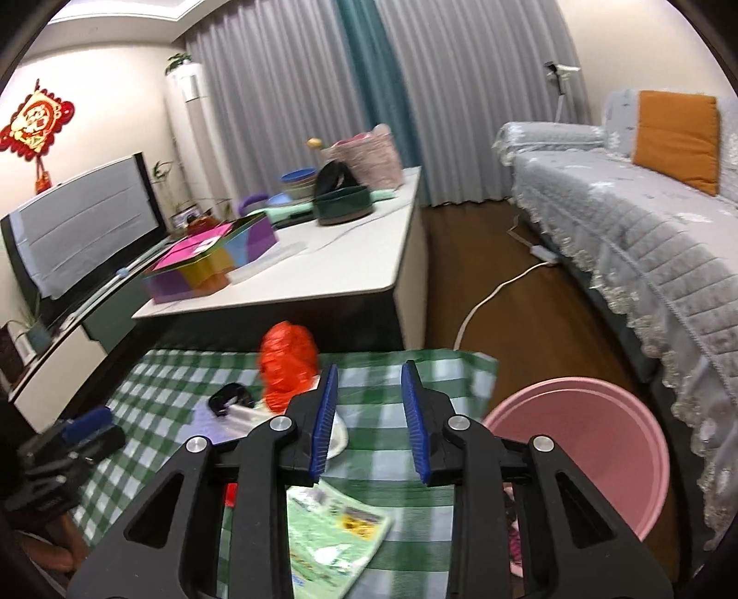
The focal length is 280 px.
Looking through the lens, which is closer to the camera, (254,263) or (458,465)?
(458,465)

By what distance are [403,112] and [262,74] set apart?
3.915 ft

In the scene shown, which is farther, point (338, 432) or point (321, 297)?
point (321, 297)

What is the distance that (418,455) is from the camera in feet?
0.24

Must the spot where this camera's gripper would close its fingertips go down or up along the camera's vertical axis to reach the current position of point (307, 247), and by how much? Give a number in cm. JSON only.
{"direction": "up", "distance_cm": 13.7}

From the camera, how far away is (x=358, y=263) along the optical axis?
0.39 m

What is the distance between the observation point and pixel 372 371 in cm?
34.7

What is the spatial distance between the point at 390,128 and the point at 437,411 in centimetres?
204.5

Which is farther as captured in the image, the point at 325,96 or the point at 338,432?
the point at 325,96

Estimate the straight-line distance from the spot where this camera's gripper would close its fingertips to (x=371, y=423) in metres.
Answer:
0.18

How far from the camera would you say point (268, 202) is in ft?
2.87

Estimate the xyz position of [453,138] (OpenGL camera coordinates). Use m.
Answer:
(0.608, 1.183, -1.722)

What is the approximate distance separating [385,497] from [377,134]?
87.5cm

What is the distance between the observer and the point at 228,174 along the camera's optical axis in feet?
5.98

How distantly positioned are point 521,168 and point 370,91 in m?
1.18

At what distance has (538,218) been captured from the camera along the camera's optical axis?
1053 mm

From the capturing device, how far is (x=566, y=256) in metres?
0.83

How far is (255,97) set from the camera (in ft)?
5.62

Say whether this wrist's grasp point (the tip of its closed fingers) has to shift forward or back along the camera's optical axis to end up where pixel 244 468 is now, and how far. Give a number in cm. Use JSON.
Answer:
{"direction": "back", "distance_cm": 7.3}

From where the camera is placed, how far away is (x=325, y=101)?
169.9 centimetres

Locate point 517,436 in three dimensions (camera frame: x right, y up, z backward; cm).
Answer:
(20.1, -18.1, -31.4)

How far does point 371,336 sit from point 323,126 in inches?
80.18

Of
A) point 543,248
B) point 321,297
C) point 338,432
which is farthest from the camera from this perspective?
point 543,248

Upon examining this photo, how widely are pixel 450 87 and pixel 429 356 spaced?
2026 mm

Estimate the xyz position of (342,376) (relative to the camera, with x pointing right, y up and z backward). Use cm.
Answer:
(-3.4, -9.4, -35.2)

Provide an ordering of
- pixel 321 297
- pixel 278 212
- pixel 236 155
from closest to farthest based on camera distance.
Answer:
1. pixel 321 297
2. pixel 278 212
3. pixel 236 155

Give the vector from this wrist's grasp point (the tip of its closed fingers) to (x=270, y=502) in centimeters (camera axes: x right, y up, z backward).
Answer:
(-2.3, -0.7, 8.2)
